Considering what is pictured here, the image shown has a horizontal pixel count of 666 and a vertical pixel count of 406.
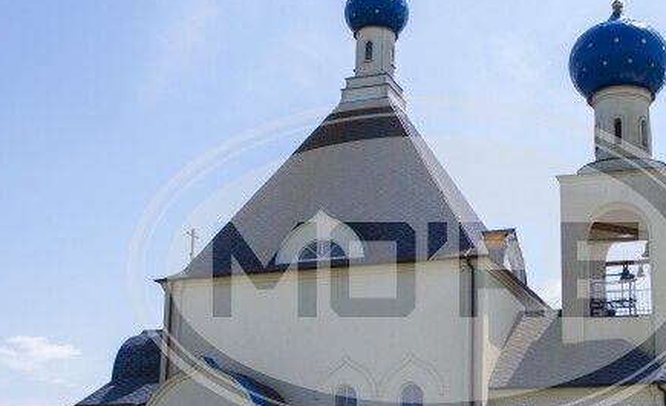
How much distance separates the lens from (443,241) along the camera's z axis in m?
23.8

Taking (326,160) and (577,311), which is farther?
(326,160)

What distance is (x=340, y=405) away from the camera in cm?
2383

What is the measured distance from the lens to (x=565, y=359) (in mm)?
23106

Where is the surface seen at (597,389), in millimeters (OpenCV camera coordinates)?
(5392, 3806, 22117)

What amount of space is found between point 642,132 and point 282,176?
28.9 ft

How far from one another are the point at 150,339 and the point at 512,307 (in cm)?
988

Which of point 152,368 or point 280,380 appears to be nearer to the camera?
point 280,380

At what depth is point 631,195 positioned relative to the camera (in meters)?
23.6

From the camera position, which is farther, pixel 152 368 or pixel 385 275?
pixel 152 368

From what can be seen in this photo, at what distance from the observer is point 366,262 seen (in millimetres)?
24017

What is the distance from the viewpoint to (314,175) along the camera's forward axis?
27166mm

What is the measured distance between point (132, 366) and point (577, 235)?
1246 centimetres

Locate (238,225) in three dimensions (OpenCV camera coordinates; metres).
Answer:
(-2.25, 0.56, 26.90)

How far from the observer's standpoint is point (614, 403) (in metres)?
21.8

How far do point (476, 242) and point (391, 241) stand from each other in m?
1.90

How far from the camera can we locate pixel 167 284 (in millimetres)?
26575

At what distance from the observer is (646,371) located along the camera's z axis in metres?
22.0

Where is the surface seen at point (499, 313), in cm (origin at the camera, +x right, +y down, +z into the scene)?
(373, 246, 2443)

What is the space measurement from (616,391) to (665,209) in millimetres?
4332

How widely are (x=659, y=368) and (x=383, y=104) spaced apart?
10.7 metres
